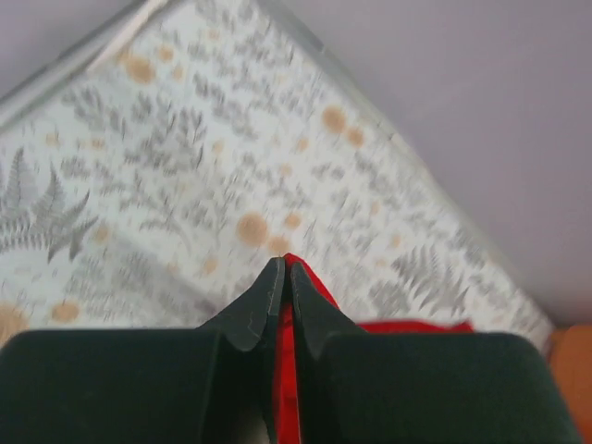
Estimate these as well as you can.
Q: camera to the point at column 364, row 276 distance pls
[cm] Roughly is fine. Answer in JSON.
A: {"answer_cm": 49}
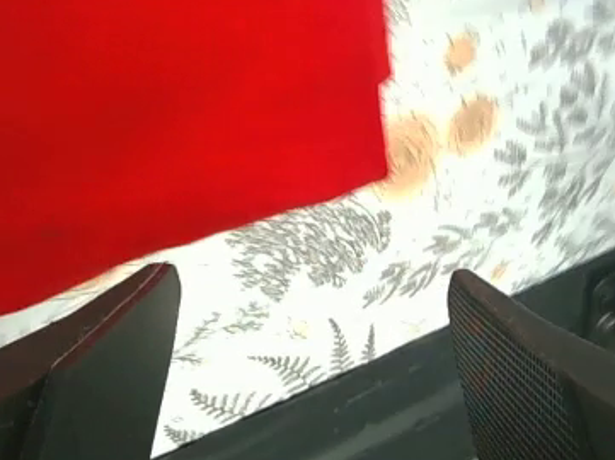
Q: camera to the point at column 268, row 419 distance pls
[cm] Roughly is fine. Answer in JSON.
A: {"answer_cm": 33}
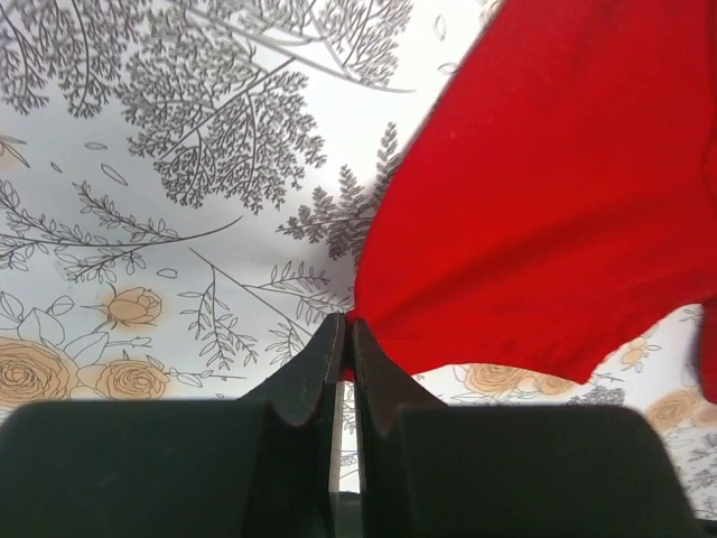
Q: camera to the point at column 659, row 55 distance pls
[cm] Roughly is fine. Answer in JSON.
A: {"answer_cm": 15}
